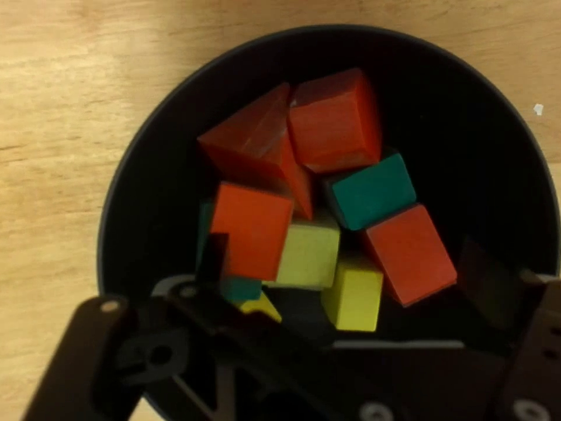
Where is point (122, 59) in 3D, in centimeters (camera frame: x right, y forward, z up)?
(-7.4, 20.0, 7.1)

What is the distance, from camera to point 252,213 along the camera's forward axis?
15.9 cm

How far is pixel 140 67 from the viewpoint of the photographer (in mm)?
201

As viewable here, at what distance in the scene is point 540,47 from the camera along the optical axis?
216 millimetres

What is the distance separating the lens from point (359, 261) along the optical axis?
19.1 cm

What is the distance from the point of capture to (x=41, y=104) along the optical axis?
0.655ft

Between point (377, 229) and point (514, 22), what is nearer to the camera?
point (377, 229)

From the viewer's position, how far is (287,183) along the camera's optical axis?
171 mm

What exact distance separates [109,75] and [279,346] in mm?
166

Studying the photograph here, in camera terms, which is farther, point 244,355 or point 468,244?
point 468,244

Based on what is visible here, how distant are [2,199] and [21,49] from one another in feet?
0.23

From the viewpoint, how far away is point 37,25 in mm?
194

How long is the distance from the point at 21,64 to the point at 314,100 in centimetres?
13.8

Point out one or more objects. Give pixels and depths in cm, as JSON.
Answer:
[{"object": "red cube", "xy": [411, 254], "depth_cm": 18.0}, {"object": "orange-red cube", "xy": [254, 230], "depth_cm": 16.0}, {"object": "teal block", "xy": [376, 190], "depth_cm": 17.9}, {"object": "yellow-green cube", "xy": [310, 254], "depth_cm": 18.4}, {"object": "yellow block", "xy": [359, 297], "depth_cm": 18.5}]

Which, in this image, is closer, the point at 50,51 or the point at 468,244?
the point at 468,244

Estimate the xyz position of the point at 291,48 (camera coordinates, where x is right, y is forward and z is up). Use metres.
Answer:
(0.004, 0.151, 0.057)

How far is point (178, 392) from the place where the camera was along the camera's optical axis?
170 millimetres

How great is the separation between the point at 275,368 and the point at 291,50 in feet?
0.37
